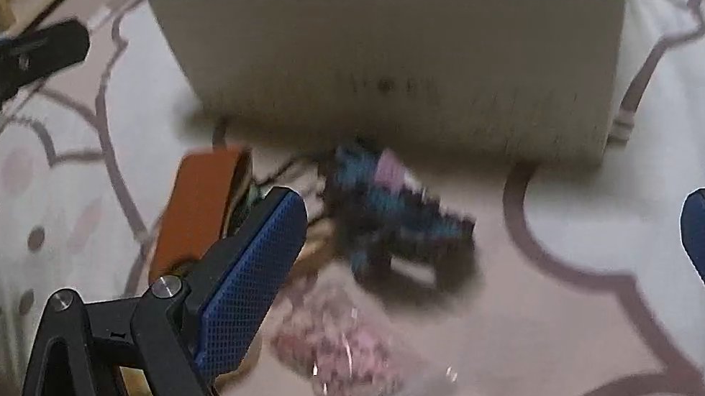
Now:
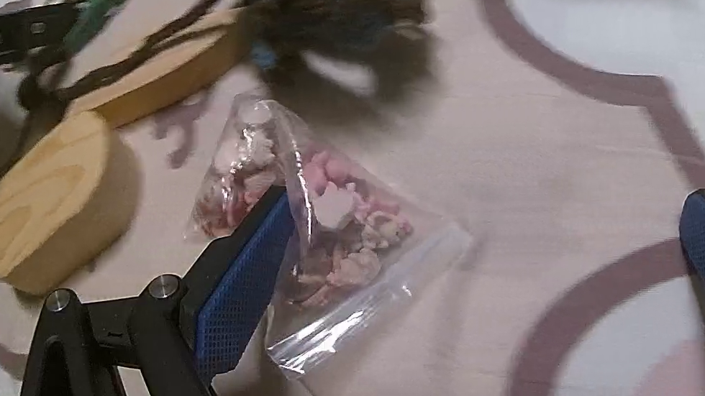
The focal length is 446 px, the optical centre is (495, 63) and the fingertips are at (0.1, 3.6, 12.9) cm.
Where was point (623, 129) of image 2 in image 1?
[601, 310]
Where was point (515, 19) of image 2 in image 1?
[529, 234]
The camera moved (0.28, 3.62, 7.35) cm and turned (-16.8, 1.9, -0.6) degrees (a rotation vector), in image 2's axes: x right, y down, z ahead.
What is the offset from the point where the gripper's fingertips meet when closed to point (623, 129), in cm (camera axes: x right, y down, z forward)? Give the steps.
Match in image 1: (601, 310)
Lens distortion: too large to triangulate
Depth ≈ 12.5 cm
Right of the camera = (x − centre x) × depth / focal length = (623 − 495) × 12.5 / 446 = 3.6 cm
Down from the camera = (y − centre y) × depth / focal length = (129 − 63) × 12.5 / 446 = 1.8 cm
From the fingertips = (right, down, depth) − fingertips = (3.6, 1.8, 12.5) − (0.1, 3.6, 12.9) = (3.5, -1.8, -0.4) cm
Between the fingers? maybe
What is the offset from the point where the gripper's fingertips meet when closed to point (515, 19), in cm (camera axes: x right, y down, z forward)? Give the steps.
Match in image 1: (529, 234)
Lens distortion: too large to triangulate
Depth ≈ 15.0 cm
Right of the camera = (x − centre x) × depth / focal length = (515 − 495) × 15.0 / 446 = 0.7 cm
Down from the camera = (y − centre y) × depth / focal length = (19 − 63) × 15.0 / 446 = -1.5 cm
From the fingertips = (right, down, depth) − fingertips = (0.7, -1.5, 15.0) − (0.1, 3.6, 12.9) = (0.6, -5.1, 2.1) cm
Between the fingers? no
